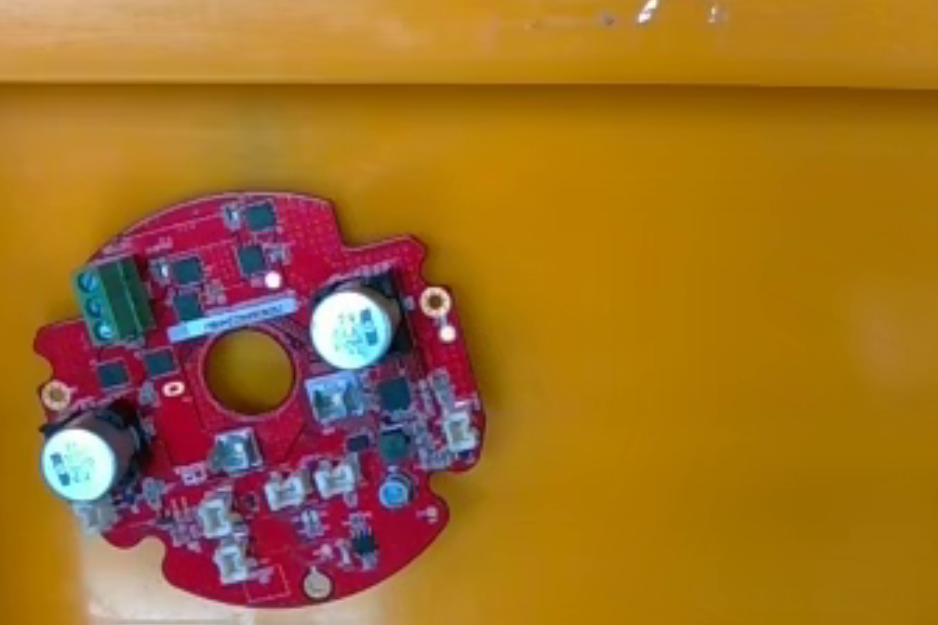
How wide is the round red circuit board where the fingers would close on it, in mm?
about 92 mm
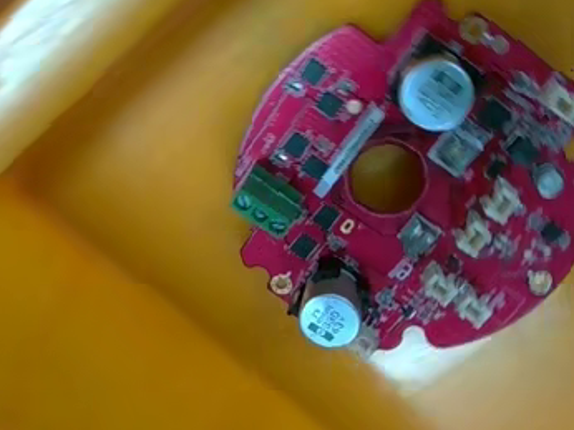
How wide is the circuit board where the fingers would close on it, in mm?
about 82 mm
